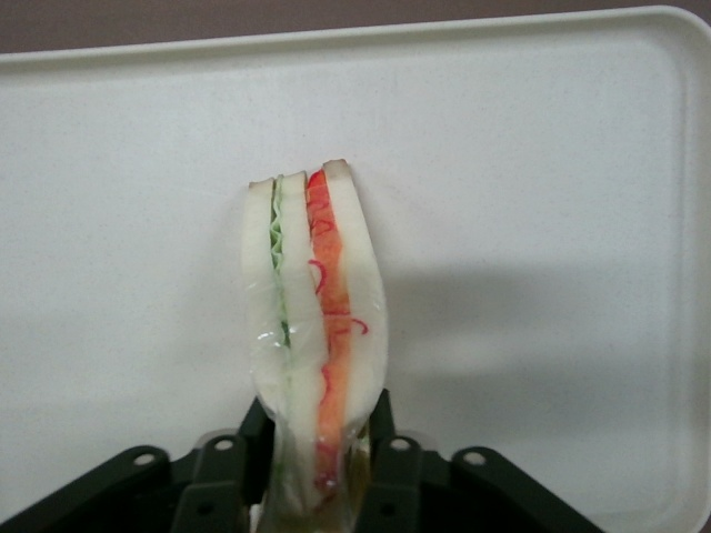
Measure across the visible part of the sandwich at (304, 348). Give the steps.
Actual size: about 4.5 cm
Edge pixels: (251, 352), (388, 343)
Size in pixels = sqrt((388 - 251)^2 + (352 - 343)^2) = 137 px
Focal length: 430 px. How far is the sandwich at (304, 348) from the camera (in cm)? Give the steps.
Depth = focal length * actual size / size in pixels = 430 * 4.5 / 137 = 14.1 cm
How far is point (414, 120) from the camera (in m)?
0.200
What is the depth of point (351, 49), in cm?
19.6
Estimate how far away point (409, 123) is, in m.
0.200
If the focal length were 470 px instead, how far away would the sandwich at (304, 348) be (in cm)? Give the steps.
Depth = focal length * actual size / size in pixels = 470 * 4.5 / 137 = 15.4 cm
